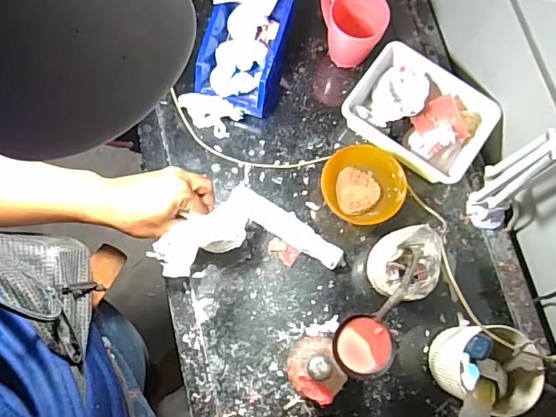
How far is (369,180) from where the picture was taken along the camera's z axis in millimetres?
657

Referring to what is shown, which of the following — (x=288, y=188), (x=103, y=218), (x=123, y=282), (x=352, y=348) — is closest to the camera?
(x=103, y=218)

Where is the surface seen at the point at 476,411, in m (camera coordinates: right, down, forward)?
(0.205, 0.210, 0.494)

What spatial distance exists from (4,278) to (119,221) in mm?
132

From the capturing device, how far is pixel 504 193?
21.90 inches

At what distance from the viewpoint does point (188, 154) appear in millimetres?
690

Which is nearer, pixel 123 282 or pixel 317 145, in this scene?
pixel 317 145

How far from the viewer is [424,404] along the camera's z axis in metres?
0.63

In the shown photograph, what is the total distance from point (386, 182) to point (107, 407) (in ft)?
1.43

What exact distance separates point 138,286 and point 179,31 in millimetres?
1132

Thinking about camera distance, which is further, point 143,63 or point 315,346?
point 315,346

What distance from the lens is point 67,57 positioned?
25.5cm

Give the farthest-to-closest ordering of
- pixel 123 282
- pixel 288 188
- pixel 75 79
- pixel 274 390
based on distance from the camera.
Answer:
pixel 123 282, pixel 288 188, pixel 274 390, pixel 75 79

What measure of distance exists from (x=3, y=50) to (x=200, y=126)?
443 millimetres

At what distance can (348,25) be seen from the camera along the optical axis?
0.69 meters

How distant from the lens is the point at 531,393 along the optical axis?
0.54 m

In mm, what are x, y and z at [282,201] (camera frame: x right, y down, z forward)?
(6, -9, 677)

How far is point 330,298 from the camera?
0.65m

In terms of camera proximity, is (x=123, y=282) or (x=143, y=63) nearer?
(x=143, y=63)

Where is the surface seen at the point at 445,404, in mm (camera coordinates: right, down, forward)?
(218, 256, 623)

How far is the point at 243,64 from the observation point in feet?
2.24

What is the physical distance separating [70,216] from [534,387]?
1.772 ft
